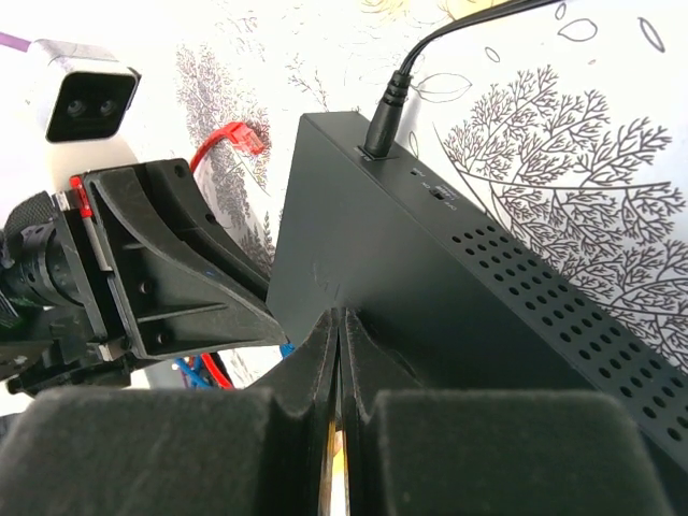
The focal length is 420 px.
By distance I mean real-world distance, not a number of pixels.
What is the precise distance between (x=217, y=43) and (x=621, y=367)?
250 millimetres

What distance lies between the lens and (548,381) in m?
0.095

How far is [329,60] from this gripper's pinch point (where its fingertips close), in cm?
10.0

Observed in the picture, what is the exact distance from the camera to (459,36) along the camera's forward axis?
118 millimetres

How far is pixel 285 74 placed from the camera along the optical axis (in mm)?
192

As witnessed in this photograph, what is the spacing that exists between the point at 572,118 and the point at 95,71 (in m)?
0.206

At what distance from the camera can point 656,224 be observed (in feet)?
0.298

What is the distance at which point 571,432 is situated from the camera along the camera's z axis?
0.032m

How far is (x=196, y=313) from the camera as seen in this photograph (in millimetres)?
221

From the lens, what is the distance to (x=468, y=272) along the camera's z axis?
0.344 ft

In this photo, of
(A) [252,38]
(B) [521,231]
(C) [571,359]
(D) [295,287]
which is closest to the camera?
(C) [571,359]

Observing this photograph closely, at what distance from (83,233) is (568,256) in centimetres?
21.7

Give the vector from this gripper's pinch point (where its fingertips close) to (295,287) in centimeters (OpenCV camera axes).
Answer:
(-1.9, -0.9, 2.9)

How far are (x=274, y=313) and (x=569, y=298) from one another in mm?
132

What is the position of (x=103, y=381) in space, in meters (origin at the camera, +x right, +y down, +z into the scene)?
(-0.218, 0.107, 0.379)

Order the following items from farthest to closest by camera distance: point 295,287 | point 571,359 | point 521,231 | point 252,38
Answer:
point 252,38
point 295,287
point 521,231
point 571,359

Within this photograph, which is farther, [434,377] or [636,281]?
[434,377]

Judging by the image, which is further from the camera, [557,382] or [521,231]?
[521,231]

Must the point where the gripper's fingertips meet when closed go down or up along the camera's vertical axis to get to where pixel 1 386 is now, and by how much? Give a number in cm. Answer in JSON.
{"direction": "down", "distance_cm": 8.0}

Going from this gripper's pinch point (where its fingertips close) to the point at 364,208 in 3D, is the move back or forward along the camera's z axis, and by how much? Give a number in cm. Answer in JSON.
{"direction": "back", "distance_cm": 1.8}

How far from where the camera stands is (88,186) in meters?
0.198

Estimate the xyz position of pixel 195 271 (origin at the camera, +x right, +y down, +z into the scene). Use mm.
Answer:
(-73, 4, 206)

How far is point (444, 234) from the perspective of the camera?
11.2cm

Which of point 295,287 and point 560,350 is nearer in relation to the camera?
point 560,350

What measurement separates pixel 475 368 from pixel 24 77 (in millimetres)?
234

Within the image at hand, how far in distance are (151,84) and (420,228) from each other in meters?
0.348

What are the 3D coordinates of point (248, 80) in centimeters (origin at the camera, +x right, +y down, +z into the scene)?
(-5.0, -9.7, 22.2)
